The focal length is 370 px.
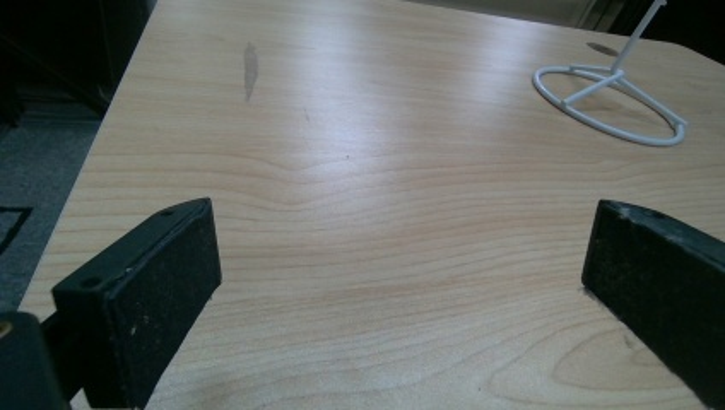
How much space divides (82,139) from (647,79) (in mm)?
1425

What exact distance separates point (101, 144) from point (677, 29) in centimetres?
164.8

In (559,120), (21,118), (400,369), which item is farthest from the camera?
(21,118)

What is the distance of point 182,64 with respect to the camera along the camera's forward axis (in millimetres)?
249

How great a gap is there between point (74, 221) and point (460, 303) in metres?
0.159

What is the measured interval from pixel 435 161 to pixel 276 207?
0.103m

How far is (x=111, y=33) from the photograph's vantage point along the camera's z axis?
3.962 ft

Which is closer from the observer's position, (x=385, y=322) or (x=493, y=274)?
(x=385, y=322)

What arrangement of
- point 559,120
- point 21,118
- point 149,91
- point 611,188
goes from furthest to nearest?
point 21,118, point 559,120, point 611,188, point 149,91

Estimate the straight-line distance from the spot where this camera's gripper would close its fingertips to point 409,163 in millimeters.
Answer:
112

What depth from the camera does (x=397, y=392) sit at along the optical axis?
123 mm

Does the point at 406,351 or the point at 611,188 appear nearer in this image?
the point at 406,351

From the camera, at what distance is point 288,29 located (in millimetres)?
329

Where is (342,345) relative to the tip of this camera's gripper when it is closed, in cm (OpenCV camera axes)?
(-1.7, 4.8, 2.0)

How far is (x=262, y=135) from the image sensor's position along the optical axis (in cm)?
21.0

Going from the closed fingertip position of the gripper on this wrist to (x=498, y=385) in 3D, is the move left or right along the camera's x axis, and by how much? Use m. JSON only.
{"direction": "right", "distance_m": 0.039}

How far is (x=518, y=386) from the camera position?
133mm

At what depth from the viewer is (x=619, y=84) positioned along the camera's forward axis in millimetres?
396

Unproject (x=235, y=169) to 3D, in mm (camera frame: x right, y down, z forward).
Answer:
(-64, -18, 185)

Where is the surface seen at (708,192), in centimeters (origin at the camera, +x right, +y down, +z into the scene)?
(25.1, -1.0, 26.8)

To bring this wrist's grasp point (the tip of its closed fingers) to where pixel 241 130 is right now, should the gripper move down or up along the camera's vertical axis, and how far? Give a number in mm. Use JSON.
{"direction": "up", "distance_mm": 44}

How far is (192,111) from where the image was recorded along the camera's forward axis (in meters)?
0.213

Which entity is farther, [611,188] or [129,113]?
[611,188]

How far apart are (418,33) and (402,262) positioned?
0.314m

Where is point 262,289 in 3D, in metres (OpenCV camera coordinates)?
(-0.038, 0.032, 0.141)

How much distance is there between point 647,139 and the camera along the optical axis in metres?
0.303

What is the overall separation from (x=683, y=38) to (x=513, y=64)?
1.263 m
